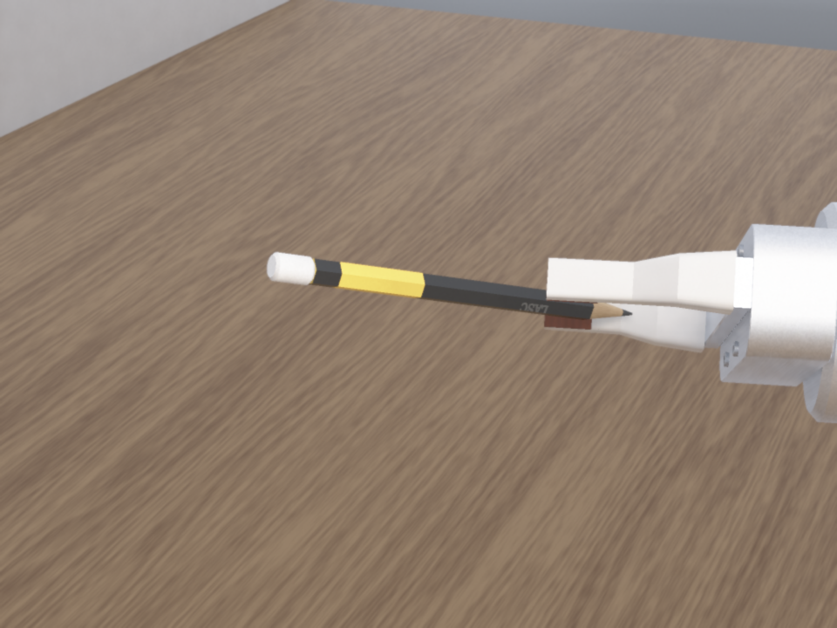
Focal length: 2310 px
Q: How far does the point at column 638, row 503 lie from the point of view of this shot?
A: 2.92 meters
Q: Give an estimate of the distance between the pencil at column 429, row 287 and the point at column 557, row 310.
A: 0.05 meters
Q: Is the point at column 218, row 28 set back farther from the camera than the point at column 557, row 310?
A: yes
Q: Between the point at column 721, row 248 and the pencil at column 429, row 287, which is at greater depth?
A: the point at column 721, row 248
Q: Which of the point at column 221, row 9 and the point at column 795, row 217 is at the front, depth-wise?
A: the point at column 795, row 217
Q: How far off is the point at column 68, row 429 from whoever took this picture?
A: 3.11 meters
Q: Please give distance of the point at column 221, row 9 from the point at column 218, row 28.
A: 0.04 meters
